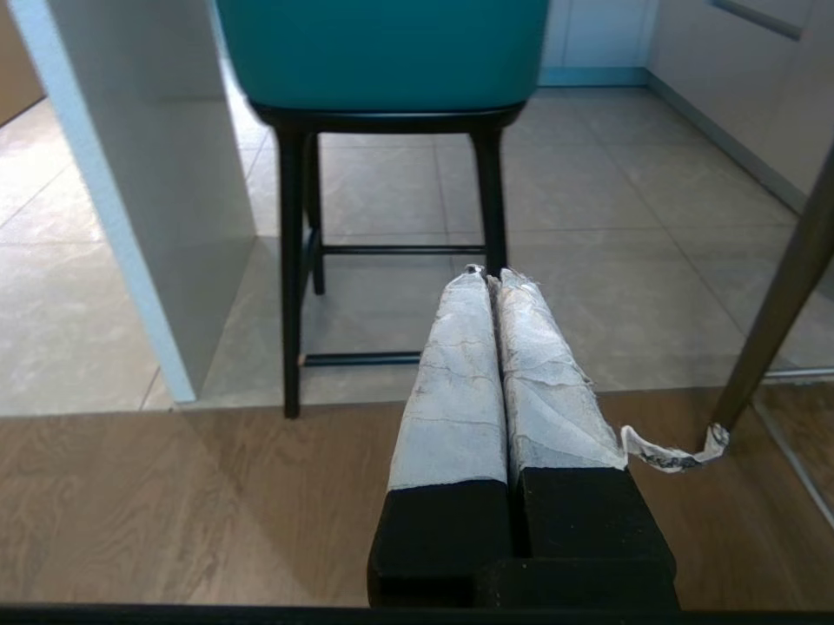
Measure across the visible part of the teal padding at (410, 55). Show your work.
True span ≈ 37.0 cm
Edges: (230, 55), (540, 55)
Span in pixels = 540 - 230 = 310 px
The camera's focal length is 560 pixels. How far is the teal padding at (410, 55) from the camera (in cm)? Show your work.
Depth = focal length × true span / span in pixels = 560 × 37.0 / 310 = 66.8 cm
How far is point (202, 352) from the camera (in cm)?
110.9
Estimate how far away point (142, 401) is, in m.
1.069
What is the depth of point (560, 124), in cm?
225.2
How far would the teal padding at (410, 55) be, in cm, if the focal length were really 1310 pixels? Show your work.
Depth = focal length × true span / span in pixels = 1310 × 37.0 / 310 = 156.4 cm
